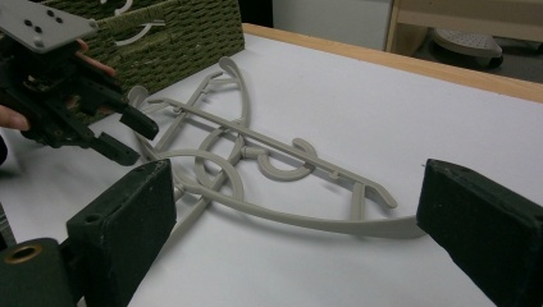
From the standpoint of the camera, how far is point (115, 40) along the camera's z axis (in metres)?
0.39

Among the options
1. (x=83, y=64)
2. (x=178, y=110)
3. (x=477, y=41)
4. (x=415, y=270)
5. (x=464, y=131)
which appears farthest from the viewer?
(x=477, y=41)

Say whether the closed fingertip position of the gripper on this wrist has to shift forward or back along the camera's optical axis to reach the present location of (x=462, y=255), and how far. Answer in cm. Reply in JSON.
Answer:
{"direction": "back", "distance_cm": 3.5}

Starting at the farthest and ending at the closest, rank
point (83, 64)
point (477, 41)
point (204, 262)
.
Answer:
point (477, 41)
point (83, 64)
point (204, 262)

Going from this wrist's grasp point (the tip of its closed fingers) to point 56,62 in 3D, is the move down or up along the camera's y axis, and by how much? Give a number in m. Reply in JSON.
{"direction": "up", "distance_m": 0.088}

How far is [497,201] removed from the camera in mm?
67

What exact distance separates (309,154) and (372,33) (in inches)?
53.97

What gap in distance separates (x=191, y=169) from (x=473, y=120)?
1.076ft

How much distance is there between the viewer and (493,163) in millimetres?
271

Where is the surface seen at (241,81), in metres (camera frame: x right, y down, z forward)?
(-0.045, -0.110, 0.424)

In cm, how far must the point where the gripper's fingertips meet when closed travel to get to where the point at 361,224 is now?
13.2

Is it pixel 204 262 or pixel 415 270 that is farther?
pixel 204 262

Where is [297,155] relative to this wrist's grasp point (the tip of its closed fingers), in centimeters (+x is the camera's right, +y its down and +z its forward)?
(2.0, -0.4, 18.9)

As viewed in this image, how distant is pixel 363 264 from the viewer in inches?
8.33

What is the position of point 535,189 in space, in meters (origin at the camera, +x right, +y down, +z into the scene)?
(0.232, 0.032, 0.243)

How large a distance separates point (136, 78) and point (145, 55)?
0.04m

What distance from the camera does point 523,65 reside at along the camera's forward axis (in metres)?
1.49

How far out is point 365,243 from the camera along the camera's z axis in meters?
0.22

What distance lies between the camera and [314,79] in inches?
16.98

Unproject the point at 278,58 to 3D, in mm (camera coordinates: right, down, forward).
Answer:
(14, -172, 503)

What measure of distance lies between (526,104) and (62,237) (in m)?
0.53

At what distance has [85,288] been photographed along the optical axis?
2.40 inches

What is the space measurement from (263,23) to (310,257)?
1.52 m

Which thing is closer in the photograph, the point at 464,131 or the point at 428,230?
the point at 428,230

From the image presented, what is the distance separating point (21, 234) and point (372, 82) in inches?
17.78

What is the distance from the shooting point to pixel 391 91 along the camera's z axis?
38.4cm
